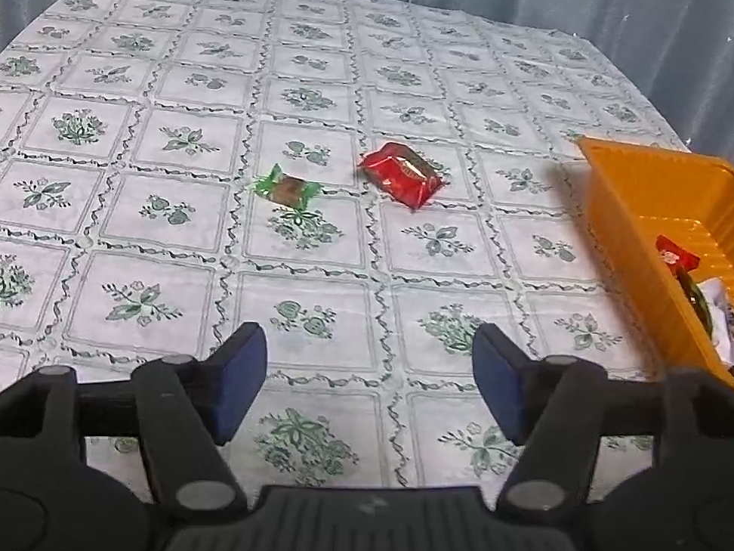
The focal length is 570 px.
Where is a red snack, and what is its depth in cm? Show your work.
Location: (396, 171)
Edge pixels: (378, 150), (427, 199)
Size in pixels = √((427 − 378)² + (199 − 150)²) = 69 px
True size ≈ 5.6 cm
Depth = focal length × true size / size in pixels = 570 × 5.6 / 69 = 46.3 cm
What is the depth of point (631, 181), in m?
0.492
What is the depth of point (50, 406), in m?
0.076
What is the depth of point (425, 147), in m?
0.523
